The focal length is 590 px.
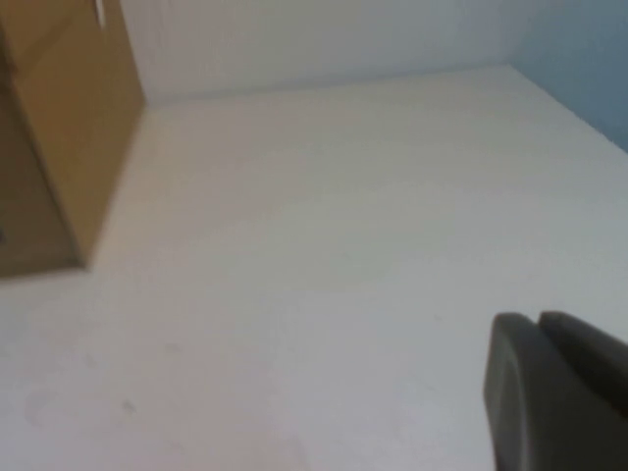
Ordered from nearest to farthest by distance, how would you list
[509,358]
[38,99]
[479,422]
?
[509,358], [479,422], [38,99]

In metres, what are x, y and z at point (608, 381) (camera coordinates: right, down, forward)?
(0.040, 0.018, 0.079)

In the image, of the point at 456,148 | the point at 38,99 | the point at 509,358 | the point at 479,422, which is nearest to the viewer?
the point at 509,358

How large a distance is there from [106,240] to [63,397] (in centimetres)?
16.2

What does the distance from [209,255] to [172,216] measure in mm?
74

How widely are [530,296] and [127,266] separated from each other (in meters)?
0.285

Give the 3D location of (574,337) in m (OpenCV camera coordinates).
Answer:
(0.044, 0.015, 0.097)

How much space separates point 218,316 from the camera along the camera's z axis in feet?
1.275

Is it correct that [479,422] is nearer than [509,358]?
No

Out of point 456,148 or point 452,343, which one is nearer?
point 452,343

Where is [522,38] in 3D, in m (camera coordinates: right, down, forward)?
(0.253, -0.238, 0.698)

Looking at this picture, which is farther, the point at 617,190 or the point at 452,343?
the point at 617,190

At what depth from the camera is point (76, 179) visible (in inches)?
17.80

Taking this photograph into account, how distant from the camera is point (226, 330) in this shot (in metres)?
0.377

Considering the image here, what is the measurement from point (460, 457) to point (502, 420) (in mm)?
194

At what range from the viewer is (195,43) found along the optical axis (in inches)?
26.55

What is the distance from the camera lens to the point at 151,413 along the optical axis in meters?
0.330

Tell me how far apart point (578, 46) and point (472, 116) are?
20.7 cm

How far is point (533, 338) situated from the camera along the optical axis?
0.095m

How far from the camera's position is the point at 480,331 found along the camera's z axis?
349 millimetres

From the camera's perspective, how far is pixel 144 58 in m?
0.680

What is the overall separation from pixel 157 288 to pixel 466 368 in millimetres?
218

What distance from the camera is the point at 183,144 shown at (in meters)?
0.621
